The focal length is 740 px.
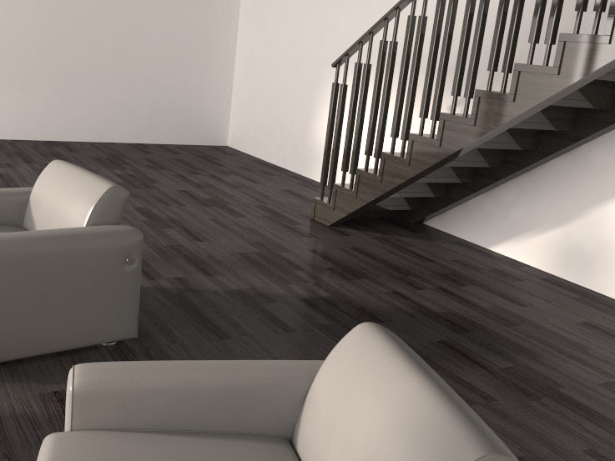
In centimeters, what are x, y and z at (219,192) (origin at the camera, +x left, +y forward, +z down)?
(82, 678, -35)

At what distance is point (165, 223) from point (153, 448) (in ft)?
12.5

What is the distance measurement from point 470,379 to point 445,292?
1286 mm

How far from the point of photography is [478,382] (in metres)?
3.39

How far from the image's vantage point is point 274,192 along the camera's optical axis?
23.2 feet

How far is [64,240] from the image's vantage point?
2.95 metres

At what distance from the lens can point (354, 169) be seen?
224 inches

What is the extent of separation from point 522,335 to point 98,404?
9.23 ft

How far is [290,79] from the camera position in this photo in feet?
27.4

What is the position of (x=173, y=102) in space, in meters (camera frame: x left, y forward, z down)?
(1.69, 9.25, -1.62)

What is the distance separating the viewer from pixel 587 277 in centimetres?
512

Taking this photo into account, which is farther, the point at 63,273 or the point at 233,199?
the point at 233,199

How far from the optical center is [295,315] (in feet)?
12.9

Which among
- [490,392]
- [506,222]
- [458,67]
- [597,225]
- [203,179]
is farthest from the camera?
[203,179]

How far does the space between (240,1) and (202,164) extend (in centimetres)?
250

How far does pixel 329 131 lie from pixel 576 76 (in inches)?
92.2

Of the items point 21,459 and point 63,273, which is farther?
point 63,273

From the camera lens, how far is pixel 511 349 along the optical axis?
12.6ft

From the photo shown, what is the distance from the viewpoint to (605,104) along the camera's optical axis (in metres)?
4.73

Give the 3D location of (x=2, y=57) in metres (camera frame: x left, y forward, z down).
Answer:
(3.39, 8.07, -1.93)

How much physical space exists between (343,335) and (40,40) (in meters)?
6.14

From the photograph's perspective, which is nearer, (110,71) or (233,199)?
(233,199)

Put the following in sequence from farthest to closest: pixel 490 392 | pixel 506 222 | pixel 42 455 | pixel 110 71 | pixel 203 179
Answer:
pixel 110 71 > pixel 203 179 > pixel 506 222 > pixel 490 392 > pixel 42 455
